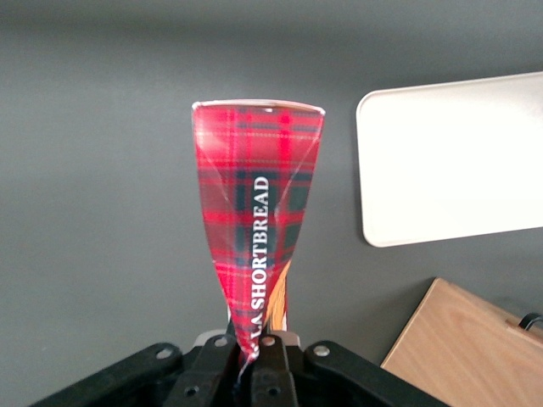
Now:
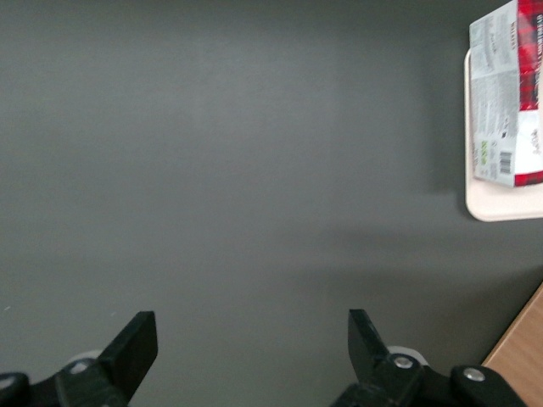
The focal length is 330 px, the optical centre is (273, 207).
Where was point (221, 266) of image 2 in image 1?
[151, 297]
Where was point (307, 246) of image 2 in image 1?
hidden
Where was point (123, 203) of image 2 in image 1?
[48, 244]
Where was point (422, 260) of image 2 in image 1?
[330, 281]
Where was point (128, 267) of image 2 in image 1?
[58, 303]
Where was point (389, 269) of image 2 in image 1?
[302, 290]
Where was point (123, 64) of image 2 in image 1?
[37, 109]
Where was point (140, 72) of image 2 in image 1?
[56, 118]
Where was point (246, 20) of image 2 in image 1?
[159, 71]
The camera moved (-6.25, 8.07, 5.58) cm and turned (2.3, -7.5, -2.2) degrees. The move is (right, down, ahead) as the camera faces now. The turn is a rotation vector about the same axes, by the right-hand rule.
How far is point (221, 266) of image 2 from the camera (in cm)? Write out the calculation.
Same point in image 1: (151, 297)
Lens distortion: small
With the camera's turn undone = (151, 297) rotated by (-2.3, 7.5, 2.2) degrees = (194, 304)
Shift in y = 304 - 266 = 38 px
Pixels from centre = 304 - 207 = 97 px
Depth = (focal length * move down - pixels from centre * move ahead) / shift = (330 * 8.07 - 97 * 5.58) / 38 = (2663.1 - 541.26) / 38 = 2121.84 / 38 = 55.8 cm
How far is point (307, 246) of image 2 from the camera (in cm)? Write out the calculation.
Same point in image 1: hidden, so can't triangulate
Depth ≈ 53.9 cm
